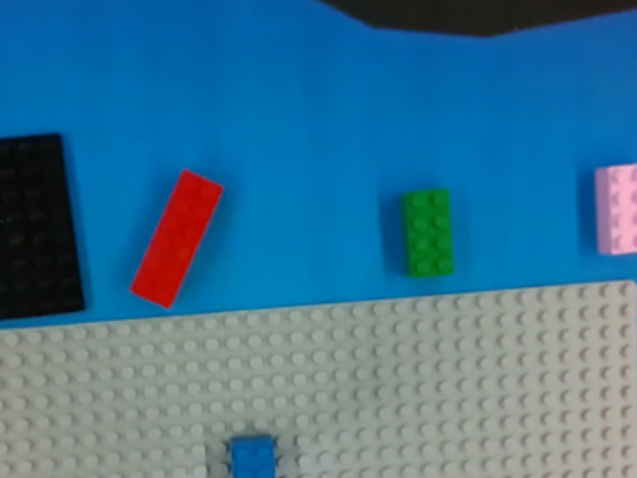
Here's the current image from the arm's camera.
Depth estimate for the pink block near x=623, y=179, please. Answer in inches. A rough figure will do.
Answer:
approximately 12 in
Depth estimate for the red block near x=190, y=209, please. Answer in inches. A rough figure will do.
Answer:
approximately 11 in
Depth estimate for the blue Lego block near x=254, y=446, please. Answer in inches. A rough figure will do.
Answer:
approximately 12 in
